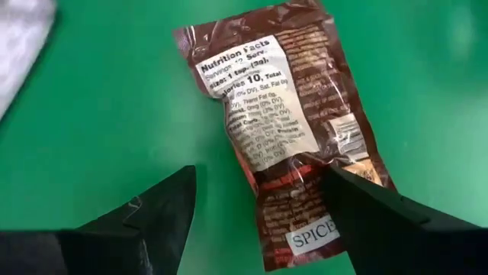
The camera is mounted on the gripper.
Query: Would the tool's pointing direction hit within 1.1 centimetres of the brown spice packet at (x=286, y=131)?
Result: no
